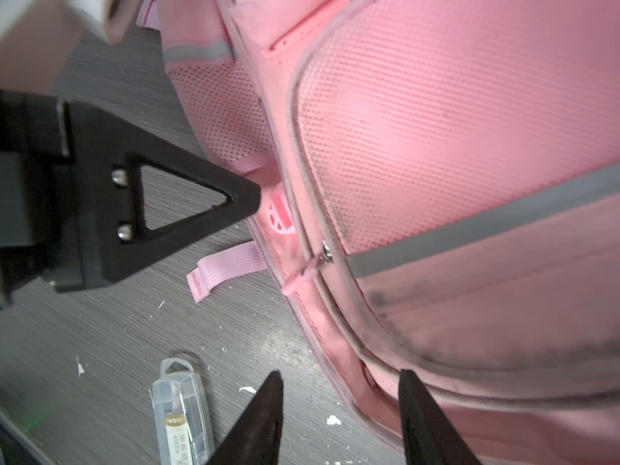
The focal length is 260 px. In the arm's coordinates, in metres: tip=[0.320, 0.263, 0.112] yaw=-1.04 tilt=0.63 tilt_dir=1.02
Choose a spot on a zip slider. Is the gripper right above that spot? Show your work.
Zip slider: pixel (306, 273)
Where the gripper would land: (368, 344)
Offset right in the image: about -0.030 m
Offset up in the image: about 0.034 m
Image right, in the arm's axes = (cos(yaw), sin(yaw)) = (cos(-1.04), sin(-1.04)) = (0.506, -0.862)
Image up, in the arm's axes = (-sin(yaw), cos(yaw)) = (0.862, 0.506)
Move = offset right * image right + offset up * image up = -0.030 * (0.506, -0.862) + 0.034 * (0.862, 0.506) = (0.014, 0.043) m
Goal = tip + move = (0.320, 0.263) + (0.014, 0.043) = (0.334, 0.306) m
Distance to move = sqrt(0.014^2 + 0.043^2) = 0.045 m
Lined up (within 0.02 m)? 0.045 >= 0.02, so no
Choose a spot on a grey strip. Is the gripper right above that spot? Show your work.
Grey strip: pixel (526, 214)
Where the gripper would land: (368, 344)
Offset right in the image: about 0.068 m
Offset up in the image: about 0.058 m
Image right, in the arm's axes = (cos(yaw), sin(yaw)) = (cos(-1.04), sin(-1.04)) = (0.506, -0.862)
Image up, in the arm's axes = (-sin(yaw), cos(yaw)) = (0.862, 0.506)
Move = offset right * image right + offset up * image up = 0.068 * (0.506, -0.862) + 0.058 * (0.862, 0.506) = (0.084, -0.029) m
Goal = tip + move = (0.320, 0.263) + (0.084, -0.029) = (0.404, 0.234) m
Distance to move = sqrt(0.084^2 + (-0.029)^2) = 0.089 m
Lined up (within 0.02 m)? 0.089 >= 0.02, so no
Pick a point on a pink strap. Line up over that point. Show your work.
Pink strap: pixel (241, 260)
Where the gripper would land: (368, 344)
Offset right in the image: about -0.119 m
Offset up in the image: about 0.040 m
Image right, in the arm's axes = (cos(yaw), sin(yaw)) = (cos(-1.04), sin(-1.04)) = (0.506, -0.862)
Image up, in the arm's axes = (-sin(yaw), cos(yaw)) = (0.862, 0.506)
Move = offset right * image right + offset up * image up = -0.119 * (0.506, -0.862) + 0.040 * (0.862, 0.506) = (-0.026, 0.123) m
Goal = tip + move = (0.320, 0.263) + (-0.026, 0.123) = (0.294, 0.386) m
Distance to move = sqrt((-0.026)^2 + 0.123^2) = 0.126 m
Already lined up (within 0.02 m)? 0.126 >= 0.02, so no
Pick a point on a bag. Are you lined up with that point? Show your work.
Bag: pixel (495, 162)
Where the gripper would land: (368, 344)
Offset right in the image: about 0.056 m
Offset up in the image: about 0.076 m
Image right, in the arm's axes = (cos(yaw), sin(yaw)) = (cos(-1.04), sin(-1.04)) = (0.506, -0.862)
Image up, in the arm's axes = (-sin(yaw), cos(yaw)) = (0.862, 0.506)
Move = offset right * image right + offset up * image up = 0.056 * (0.506, -0.862) + 0.076 * (0.862, 0.506) = (0.094, -0.010) m
Goal = tip + move = (0.320, 0.263) + (0.094, -0.010) = (0.414, 0.253) m
Distance to move = sqrt(0.094^2 + (-0.010)^2) = 0.095 m
Lined up (within 0.02 m)? 0.095 >= 0.02, so no
